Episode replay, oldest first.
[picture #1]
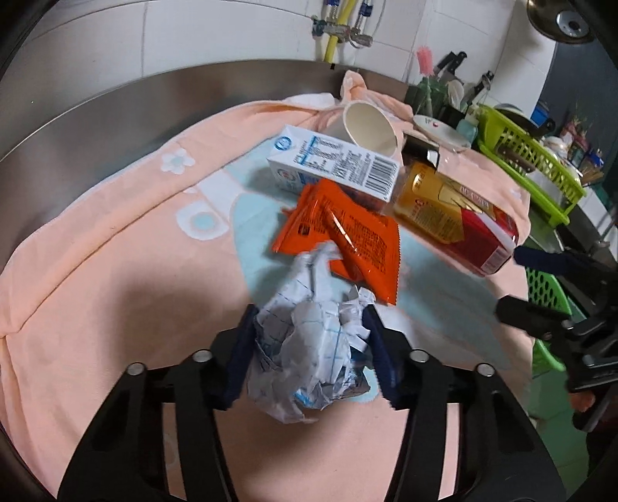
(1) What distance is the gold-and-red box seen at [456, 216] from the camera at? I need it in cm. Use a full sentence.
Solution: The distance between the lens and the gold-and-red box seen at [456, 216] is 19.8 centimeters.
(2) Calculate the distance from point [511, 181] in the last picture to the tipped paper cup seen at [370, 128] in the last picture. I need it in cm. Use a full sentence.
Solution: Taking depth into account, point [511, 181] in the last picture and the tipped paper cup seen at [370, 128] in the last picture are 52.3 centimeters apart.
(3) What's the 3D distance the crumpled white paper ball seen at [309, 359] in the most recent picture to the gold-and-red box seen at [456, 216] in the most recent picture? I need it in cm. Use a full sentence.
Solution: The estimated distance from the gold-and-red box seen at [456, 216] in the most recent picture to the crumpled white paper ball seen at [309, 359] in the most recent picture is 19.7 centimeters.
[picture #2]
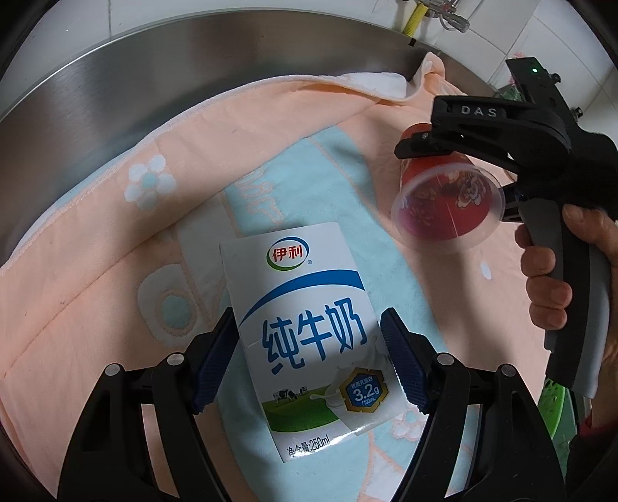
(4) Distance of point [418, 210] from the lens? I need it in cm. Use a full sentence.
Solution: Point [418, 210] has a depth from the camera of 18.4 centimeters.
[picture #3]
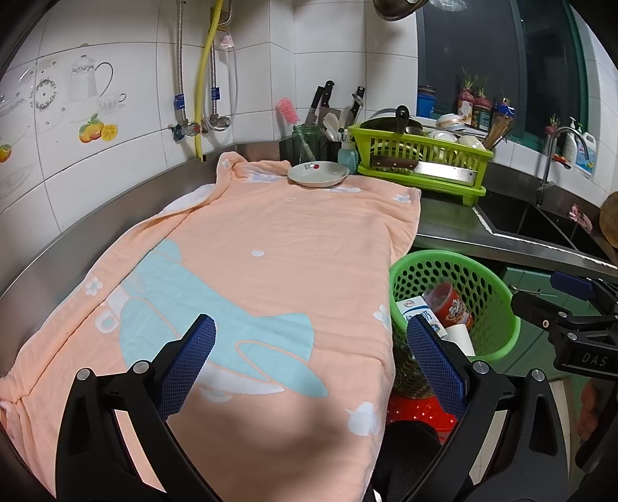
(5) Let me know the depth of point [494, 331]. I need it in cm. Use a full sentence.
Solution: As far as I can tell, point [494, 331] is 34.6 centimeters from the camera.
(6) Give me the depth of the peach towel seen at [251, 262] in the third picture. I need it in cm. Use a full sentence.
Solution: The camera sees the peach towel seen at [251, 262] in the third picture at a depth of 37.5 centimeters.
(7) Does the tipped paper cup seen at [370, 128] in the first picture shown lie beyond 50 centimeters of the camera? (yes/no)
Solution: No.
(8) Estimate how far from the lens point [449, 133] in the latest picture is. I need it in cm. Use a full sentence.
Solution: As far as I can tell, point [449, 133] in the latest picture is 57.9 centimeters from the camera.
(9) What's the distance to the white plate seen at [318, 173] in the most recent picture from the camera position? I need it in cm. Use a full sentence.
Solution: The white plate seen at [318, 173] in the most recent picture is at a depth of 72.7 centimeters.
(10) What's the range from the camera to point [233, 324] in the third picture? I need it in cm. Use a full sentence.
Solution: From the lens, point [233, 324] in the third picture is about 27.2 centimeters away.
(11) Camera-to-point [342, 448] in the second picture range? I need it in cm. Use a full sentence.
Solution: The distance between the camera and point [342, 448] in the second picture comes out to 10.8 centimeters.
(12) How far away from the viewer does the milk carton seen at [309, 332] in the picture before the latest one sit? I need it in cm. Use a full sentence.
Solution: In camera coordinates, the milk carton seen at [309, 332] in the picture before the latest one has a depth of 9.8 centimeters.
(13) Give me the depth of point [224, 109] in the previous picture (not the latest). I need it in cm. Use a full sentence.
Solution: Point [224, 109] in the previous picture (not the latest) sits 16.5 centimeters from the camera.
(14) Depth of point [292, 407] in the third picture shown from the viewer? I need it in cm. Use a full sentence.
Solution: The distance between the camera and point [292, 407] in the third picture shown comes out to 18.9 centimeters.
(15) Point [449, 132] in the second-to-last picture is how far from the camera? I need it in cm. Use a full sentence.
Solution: Seen from the camera, point [449, 132] in the second-to-last picture lies at a depth of 11.6 centimeters.
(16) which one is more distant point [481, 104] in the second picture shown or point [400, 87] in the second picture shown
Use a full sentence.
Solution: Depth comparison of point [481, 104] in the second picture shown and point [400, 87] in the second picture shown: the farther is point [400, 87] in the second picture shown.
